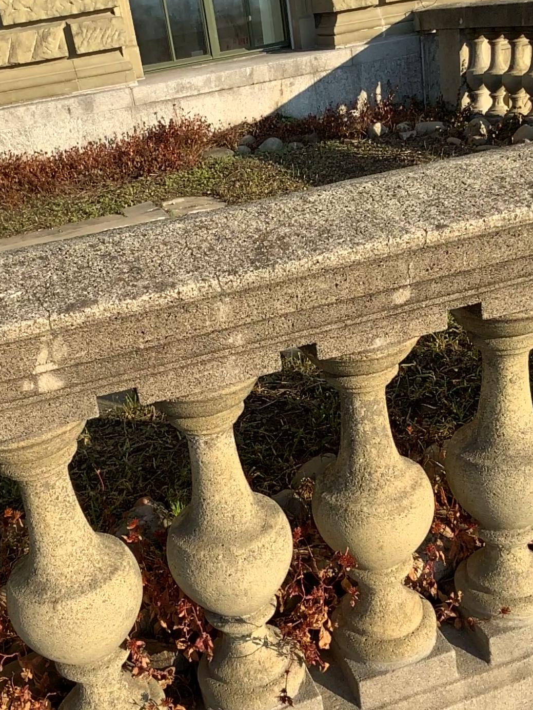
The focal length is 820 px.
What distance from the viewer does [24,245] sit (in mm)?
1103

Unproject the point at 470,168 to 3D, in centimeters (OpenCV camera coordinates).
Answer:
(29, -27, 119)

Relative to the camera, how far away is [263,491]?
199cm

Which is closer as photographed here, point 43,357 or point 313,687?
point 43,357

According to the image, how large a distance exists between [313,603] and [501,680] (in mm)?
379

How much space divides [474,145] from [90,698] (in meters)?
1.09

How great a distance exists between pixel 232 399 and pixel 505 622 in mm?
703

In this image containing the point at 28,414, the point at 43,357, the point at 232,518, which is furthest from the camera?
the point at 232,518

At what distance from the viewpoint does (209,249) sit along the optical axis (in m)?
1.03

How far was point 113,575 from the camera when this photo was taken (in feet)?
4.07

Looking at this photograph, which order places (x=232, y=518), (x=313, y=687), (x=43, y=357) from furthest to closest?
1. (x=313, y=687)
2. (x=232, y=518)
3. (x=43, y=357)

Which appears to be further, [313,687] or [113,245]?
[313,687]

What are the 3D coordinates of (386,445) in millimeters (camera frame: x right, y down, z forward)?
(192, 145, 1305)

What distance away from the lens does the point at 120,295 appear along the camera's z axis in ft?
3.10

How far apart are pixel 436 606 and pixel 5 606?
2.64ft

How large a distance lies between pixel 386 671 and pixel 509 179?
853mm

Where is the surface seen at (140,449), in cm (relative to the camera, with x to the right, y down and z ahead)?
(-33, 24, 211)

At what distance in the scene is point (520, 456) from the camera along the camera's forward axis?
1369 millimetres

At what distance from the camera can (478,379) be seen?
4.45 ft

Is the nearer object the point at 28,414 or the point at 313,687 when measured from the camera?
the point at 28,414

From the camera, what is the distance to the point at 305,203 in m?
1.14

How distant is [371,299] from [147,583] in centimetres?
78

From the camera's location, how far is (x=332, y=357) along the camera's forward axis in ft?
3.88
